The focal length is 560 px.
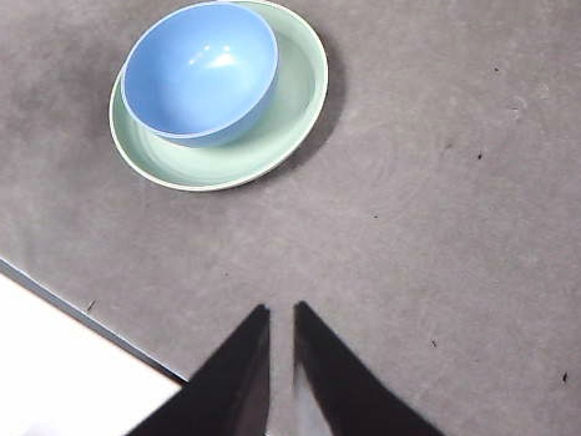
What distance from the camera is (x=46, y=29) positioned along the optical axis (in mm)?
593

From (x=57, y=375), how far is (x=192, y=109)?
0.807ft

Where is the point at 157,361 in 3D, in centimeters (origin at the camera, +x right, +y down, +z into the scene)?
(-10.0, 10.8, 43.0)

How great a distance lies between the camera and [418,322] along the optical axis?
400mm

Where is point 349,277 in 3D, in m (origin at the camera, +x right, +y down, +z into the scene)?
(0.044, 0.044, 0.422)

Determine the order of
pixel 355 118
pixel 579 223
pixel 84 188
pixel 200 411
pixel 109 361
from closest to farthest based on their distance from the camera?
pixel 200 411, pixel 579 223, pixel 109 361, pixel 355 118, pixel 84 188

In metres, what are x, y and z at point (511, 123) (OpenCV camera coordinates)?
(0.173, -0.074, 0.441)

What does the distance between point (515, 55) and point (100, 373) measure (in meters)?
0.42

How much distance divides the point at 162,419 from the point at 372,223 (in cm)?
36.3

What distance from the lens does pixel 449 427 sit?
14.67 inches

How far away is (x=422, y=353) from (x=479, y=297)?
0.06 meters

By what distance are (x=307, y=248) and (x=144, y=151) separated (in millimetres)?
183

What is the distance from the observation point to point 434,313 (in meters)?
0.40

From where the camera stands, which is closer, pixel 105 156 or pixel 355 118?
pixel 355 118

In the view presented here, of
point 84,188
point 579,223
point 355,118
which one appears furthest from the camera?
point 84,188

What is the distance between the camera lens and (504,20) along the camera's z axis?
0.48 metres

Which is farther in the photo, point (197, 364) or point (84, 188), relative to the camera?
point (84, 188)

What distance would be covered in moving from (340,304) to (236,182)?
0.12 meters

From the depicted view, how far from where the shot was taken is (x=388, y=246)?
0.42 m

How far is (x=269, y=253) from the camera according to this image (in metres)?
0.44

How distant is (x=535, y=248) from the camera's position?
40.3 cm

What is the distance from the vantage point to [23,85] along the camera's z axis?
22.36 inches
